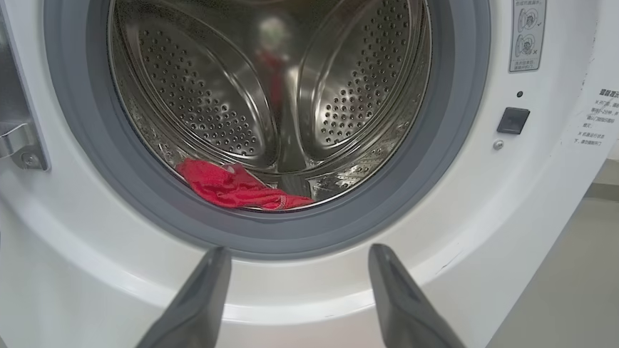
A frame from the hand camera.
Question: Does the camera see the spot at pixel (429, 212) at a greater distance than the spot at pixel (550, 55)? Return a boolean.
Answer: True

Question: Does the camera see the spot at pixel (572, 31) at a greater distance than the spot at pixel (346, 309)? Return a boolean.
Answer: False

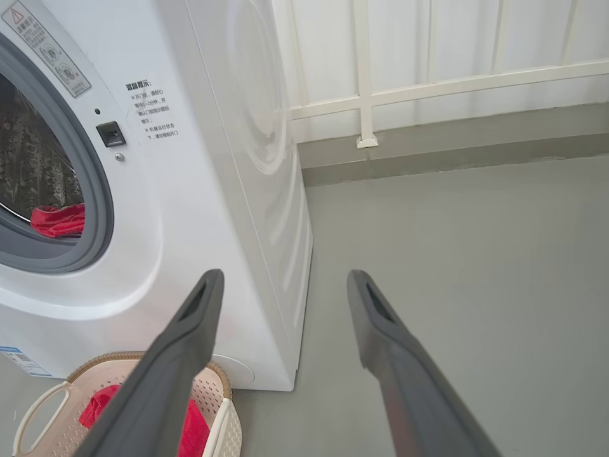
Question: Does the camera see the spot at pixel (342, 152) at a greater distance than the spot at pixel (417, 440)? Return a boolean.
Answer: True

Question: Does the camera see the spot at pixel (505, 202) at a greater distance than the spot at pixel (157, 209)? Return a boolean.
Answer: True

